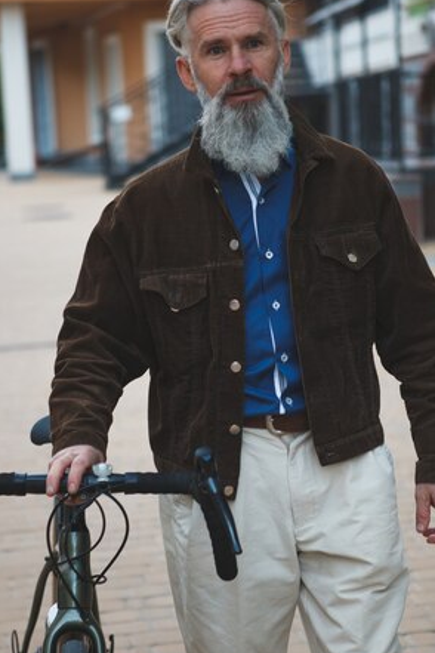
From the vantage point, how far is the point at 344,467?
5891 mm

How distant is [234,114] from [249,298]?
39 centimetres

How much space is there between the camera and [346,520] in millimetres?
5825

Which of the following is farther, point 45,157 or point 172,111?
point 45,157

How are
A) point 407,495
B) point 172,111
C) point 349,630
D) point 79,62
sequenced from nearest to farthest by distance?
point 349,630
point 407,495
point 172,111
point 79,62

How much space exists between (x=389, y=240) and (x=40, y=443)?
949 mm

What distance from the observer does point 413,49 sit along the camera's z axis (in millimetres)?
43370

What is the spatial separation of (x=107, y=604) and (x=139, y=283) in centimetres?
479

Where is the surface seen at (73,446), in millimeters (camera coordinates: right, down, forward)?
(-289, 240, 5553)

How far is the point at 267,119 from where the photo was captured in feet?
19.3

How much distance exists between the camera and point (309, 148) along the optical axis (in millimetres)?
5946

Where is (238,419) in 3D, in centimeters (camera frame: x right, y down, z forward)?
(4, 20, 581)

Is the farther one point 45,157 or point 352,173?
point 45,157

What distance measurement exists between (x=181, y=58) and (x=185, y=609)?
4.00 feet

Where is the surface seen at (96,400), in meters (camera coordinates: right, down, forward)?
(-0.25, 0.16, 5.82)

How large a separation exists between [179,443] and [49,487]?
81 cm

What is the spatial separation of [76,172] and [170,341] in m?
63.4

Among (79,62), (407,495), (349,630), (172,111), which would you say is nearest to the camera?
(349,630)

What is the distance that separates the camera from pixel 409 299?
6069 mm

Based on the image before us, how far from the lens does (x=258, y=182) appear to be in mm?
6023

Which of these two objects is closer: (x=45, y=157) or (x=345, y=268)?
(x=345, y=268)

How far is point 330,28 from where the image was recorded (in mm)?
54327

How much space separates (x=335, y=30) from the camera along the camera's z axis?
43488 mm
